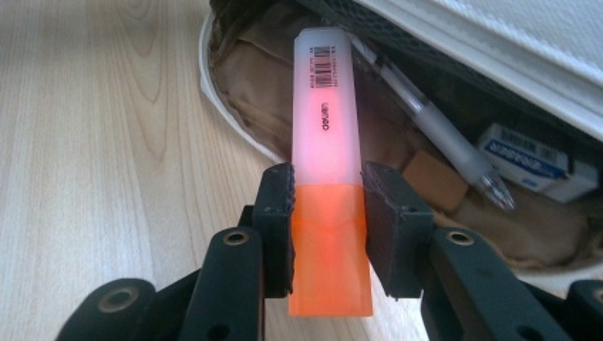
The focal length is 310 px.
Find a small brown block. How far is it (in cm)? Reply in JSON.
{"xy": [433, 182], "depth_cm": 13.4}
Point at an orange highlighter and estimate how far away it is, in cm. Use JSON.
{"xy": [326, 142], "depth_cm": 9.7}
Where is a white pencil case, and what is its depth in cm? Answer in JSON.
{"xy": [497, 43], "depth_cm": 8.9}
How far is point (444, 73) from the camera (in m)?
0.16
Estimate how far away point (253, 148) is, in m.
0.16
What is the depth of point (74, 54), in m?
0.20
